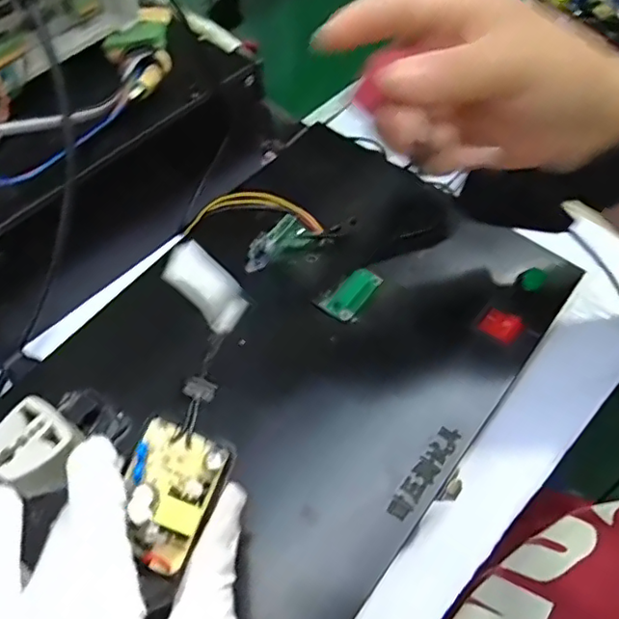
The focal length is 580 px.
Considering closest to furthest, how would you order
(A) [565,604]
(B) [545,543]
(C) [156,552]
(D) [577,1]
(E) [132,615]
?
(E) [132,615] → (C) [156,552] → (A) [565,604] → (B) [545,543] → (D) [577,1]

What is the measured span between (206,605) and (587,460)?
43.3 cm

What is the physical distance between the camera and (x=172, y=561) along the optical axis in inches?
8.90

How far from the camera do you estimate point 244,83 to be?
428 mm

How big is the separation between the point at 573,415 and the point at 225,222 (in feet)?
0.91

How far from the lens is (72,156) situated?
0.35 metres

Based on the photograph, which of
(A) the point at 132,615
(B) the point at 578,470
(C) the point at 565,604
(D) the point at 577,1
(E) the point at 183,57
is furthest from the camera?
(D) the point at 577,1

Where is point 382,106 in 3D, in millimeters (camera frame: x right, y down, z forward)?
(28, -79, 227)

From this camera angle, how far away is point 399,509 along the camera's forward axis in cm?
31.2

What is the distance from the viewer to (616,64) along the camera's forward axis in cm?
25.1

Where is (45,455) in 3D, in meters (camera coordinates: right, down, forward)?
(-0.131, 0.073, 0.291)

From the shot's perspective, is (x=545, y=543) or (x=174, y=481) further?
(x=545, y=543)

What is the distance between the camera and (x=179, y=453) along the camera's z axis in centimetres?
23.9

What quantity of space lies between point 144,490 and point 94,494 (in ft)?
0.06

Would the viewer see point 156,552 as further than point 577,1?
No

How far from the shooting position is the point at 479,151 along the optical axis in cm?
23.9

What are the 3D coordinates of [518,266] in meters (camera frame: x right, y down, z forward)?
(0.153, -0.032, 0.429)

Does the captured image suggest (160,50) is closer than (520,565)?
No

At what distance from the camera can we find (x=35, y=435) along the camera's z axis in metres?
0.29

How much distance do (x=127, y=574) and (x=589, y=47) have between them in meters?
0.27

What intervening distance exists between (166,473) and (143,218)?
233 mm

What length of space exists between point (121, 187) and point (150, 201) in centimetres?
2.3

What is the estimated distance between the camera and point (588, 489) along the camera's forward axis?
536mm
